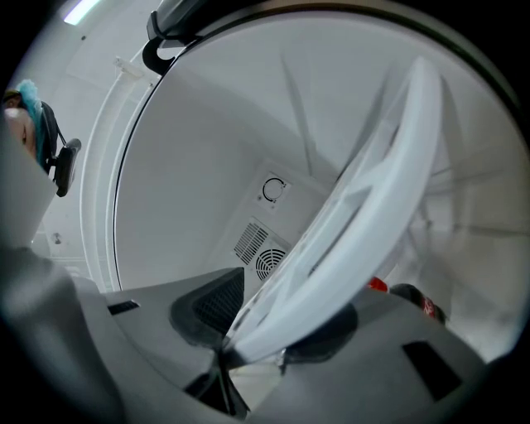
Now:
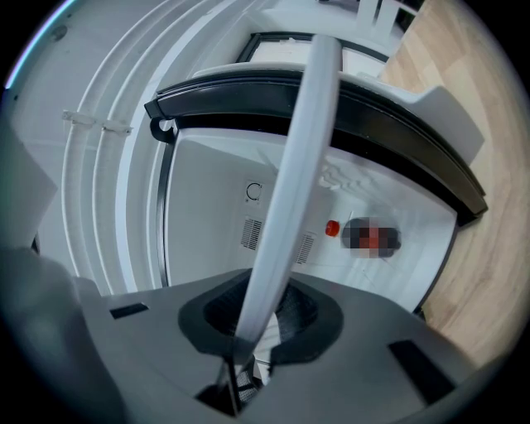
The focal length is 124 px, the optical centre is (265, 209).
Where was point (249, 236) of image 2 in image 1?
[247, 245]
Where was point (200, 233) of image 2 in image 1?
[174, 217]
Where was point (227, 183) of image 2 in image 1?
[238, 163]
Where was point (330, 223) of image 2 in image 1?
[376, 280]
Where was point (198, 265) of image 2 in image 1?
[163, 255]
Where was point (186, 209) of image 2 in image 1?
[153, 174]
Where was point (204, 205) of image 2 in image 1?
[187, 180]
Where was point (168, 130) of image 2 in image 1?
[170, 58]
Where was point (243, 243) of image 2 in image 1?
[236, 249]
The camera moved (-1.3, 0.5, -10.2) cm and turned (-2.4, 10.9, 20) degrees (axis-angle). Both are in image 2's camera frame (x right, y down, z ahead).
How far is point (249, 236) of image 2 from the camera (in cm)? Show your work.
In image 1: (247, 245)
Lens distortion: small
Without the rotation = (247, 245) rotated by (2.4, -10.9, -20) degrees = (236, 249)
Parallax in x = 236 - 249 = -13 px
Pixels from centre = 236 - 265 = -29 px
Depth = (focal length · move right - pixels from centre · move ahead) / parallax = (124 · (-1.3) - (-29) · (-10.2)) / (-13) = (-161.2 - 295.8) / (-13) = -457 / (-13) = 35.2 cm
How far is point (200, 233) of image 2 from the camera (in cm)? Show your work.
In image 1: (174, 217)
Lens distortion: too large to triangulate
Estimated depth ≈ 22.6 cm
